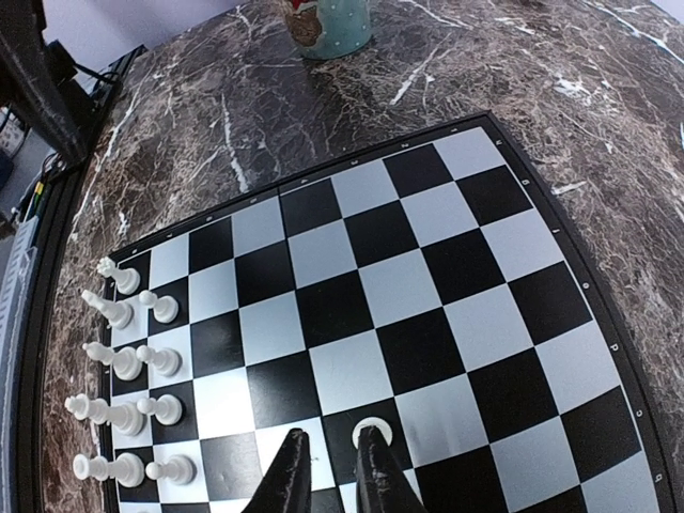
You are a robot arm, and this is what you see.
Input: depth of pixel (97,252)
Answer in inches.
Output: 10.6 in, roughly.
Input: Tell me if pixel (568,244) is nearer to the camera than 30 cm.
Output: yes
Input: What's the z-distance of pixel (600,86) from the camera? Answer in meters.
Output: 0.209 m or so.
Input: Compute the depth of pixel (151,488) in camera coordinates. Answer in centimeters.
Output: Depth: 14.8 cm.
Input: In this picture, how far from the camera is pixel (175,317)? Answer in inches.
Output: It's about 7.6 in away.
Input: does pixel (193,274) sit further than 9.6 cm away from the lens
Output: yes
